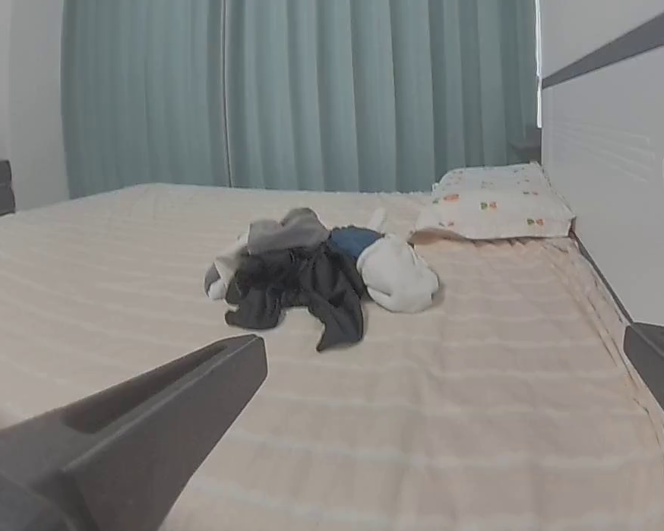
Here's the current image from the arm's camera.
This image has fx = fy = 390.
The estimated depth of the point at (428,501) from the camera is 0.36 metres.
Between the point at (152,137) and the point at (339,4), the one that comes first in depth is the point at (339,4).
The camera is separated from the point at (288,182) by 2.21 metres.
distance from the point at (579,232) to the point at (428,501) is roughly 0.70 metres
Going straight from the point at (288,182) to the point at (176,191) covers 0.60 metres.
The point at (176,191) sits 1.92 metres from the camera.
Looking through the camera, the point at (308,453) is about 0.44 metres away.
